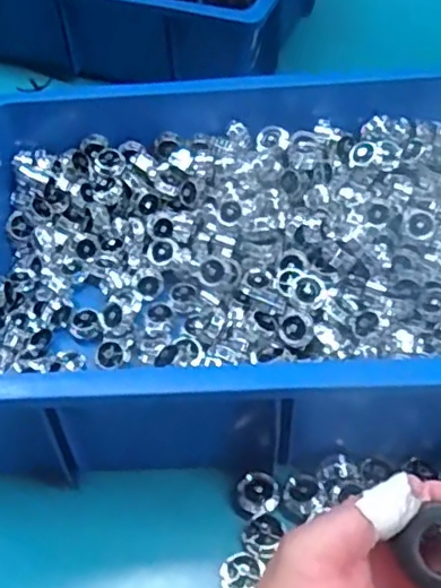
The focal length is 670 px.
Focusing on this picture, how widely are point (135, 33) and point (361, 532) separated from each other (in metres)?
0.58

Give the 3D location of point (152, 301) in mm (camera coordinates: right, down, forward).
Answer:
(-52, 5, 506)

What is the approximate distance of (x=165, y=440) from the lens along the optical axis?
16.40 inches

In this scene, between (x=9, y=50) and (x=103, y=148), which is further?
(x=9, y=50)

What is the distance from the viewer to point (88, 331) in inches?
19.36

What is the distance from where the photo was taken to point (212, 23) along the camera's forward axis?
2.267 feet

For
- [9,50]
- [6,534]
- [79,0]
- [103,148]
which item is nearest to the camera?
[6,534]

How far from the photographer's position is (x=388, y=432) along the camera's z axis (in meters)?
0.42

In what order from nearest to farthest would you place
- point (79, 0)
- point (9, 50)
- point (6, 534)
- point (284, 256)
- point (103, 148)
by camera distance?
point (6, 534)
point (284, 256)
point (103, 148)
point (79, 0)
point (9, 50)

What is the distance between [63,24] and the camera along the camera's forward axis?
0.72m

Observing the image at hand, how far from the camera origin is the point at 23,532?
462mm

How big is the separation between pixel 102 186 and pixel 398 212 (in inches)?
9.61

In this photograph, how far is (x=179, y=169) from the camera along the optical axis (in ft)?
1.85

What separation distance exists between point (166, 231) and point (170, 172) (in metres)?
0.06

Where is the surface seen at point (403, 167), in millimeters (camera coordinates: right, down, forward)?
(149, -103, 555)

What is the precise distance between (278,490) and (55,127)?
1.269ft

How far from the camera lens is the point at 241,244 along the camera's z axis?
0.52 m

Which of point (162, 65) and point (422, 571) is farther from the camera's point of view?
point (162, 65)

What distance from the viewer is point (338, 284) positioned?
50.6cm

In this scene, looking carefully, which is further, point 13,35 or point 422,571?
point 13,35

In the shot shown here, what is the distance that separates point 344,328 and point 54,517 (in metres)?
0.24

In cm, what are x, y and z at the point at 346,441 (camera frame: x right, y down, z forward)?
(7.8, 9.1, 42.3)

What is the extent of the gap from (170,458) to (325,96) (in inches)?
13.28
